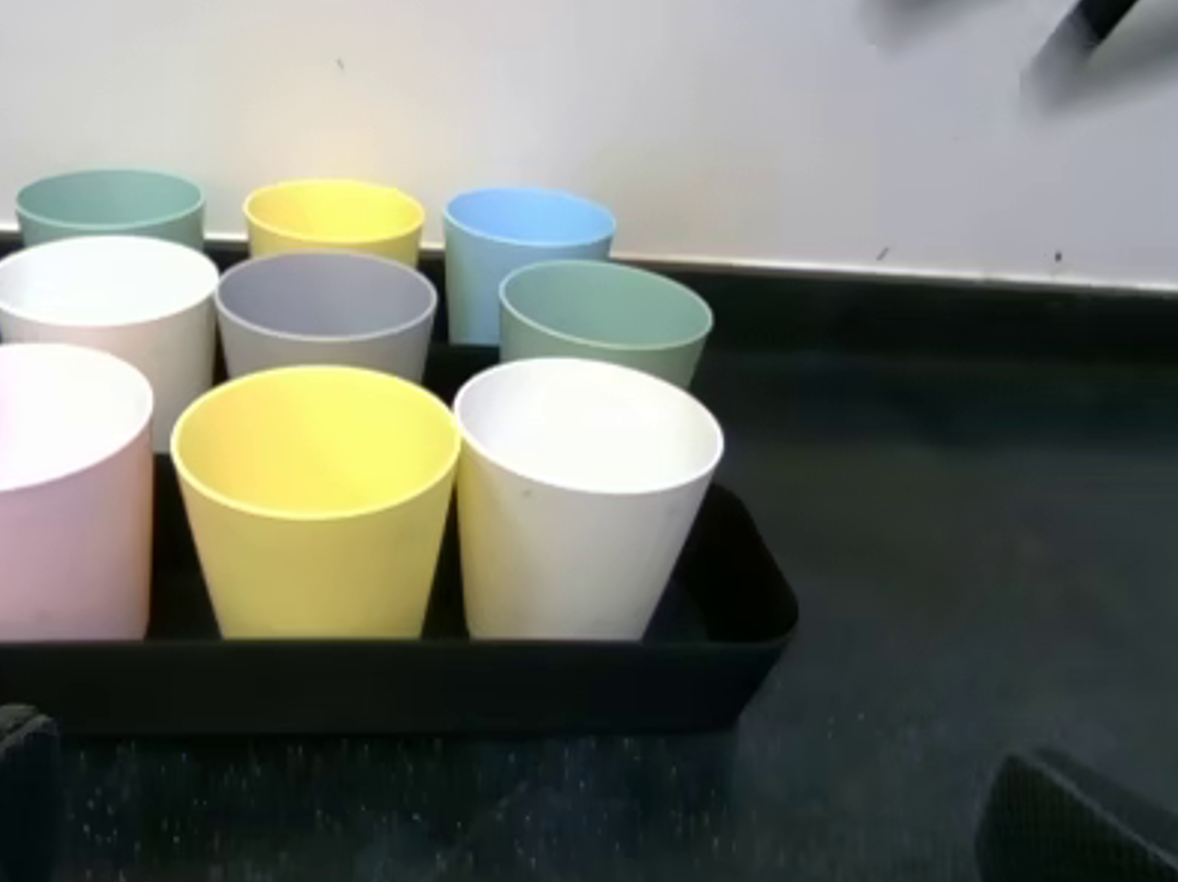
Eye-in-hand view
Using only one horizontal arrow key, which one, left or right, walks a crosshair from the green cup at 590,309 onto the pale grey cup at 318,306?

Left

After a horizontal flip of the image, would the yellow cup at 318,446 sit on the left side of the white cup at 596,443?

No

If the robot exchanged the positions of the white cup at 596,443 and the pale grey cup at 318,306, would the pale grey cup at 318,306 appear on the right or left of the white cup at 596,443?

Right

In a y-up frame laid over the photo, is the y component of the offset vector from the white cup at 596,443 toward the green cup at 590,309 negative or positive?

Positive

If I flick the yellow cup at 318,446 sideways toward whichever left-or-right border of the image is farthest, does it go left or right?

Right

